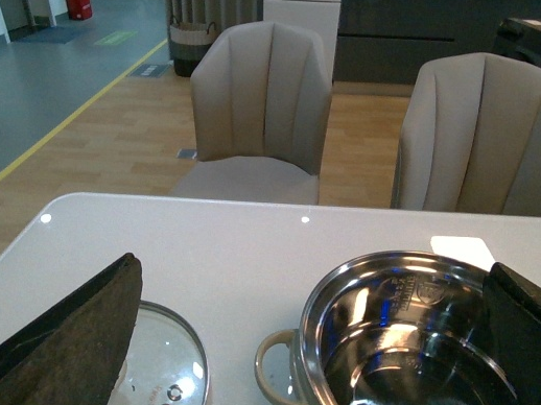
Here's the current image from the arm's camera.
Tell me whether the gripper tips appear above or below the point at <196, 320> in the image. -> above
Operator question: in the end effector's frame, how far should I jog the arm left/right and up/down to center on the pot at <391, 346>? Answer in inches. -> 4.6 in right / 11.6 in down
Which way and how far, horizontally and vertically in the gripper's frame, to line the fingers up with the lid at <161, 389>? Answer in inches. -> 5.0 in left / 13.5 in down
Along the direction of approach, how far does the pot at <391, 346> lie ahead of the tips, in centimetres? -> 21.5 cm
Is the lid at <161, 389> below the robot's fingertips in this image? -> yes
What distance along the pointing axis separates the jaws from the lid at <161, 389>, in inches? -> 7.8 in
